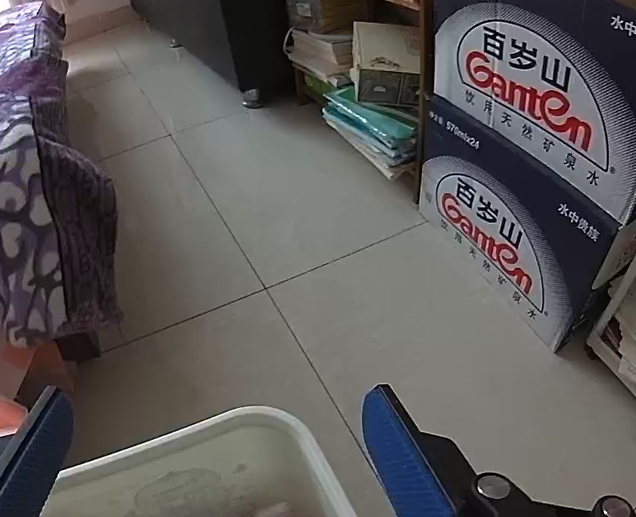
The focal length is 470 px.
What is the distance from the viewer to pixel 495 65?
0.54m

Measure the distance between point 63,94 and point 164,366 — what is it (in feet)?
1.64

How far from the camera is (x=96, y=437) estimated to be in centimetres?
54.3

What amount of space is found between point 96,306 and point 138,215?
418 mm

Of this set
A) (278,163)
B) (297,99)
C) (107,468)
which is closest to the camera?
(107,468)

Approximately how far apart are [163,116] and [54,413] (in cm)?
121.6

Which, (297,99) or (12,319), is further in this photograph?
(297,99)

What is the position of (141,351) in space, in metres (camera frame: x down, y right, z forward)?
(0.139, -0.258, 0.646)

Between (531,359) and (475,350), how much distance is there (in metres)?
0.09

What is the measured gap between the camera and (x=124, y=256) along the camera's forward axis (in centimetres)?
79.6

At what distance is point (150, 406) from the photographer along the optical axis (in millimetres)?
581

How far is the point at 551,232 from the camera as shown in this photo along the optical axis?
55.3 centimetres

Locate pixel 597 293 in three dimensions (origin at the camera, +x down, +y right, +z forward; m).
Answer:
(0.042, 0.383, 0.550)

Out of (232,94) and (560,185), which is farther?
(232,94)

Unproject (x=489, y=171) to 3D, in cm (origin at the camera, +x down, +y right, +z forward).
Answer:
(-12.1, 24.6, 62.2)

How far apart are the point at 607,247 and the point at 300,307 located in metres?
0.45

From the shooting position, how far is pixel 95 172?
19.86 inches

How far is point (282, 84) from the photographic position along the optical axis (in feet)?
3.74

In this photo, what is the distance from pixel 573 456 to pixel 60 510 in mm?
586

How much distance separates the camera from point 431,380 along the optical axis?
0.61 meters

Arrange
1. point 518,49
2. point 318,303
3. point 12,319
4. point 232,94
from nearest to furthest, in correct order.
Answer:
point 12,319
point 518,49
point 318,303
point 232,94

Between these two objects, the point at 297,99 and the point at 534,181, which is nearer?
the point at 534,181

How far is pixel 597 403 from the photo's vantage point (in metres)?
0.56
